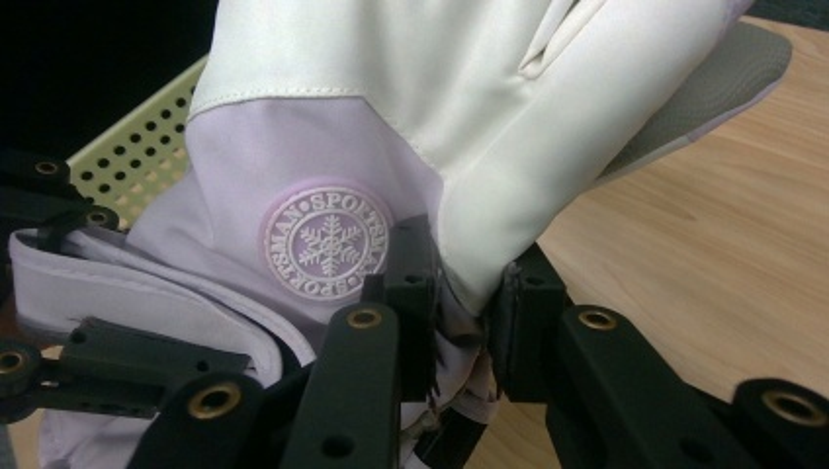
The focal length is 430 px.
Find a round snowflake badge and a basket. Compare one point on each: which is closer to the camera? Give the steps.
Round snowflake badge: at (327, 227), depth ≈ 8.6 cm
Basket: at (130, 163), depth ≈ 34.1 cm
Depths: 8.6 < 34.1
Answer: round snowflake badge
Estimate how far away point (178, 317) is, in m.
0.09
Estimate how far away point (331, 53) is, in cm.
7.7
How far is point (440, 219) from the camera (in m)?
0.09
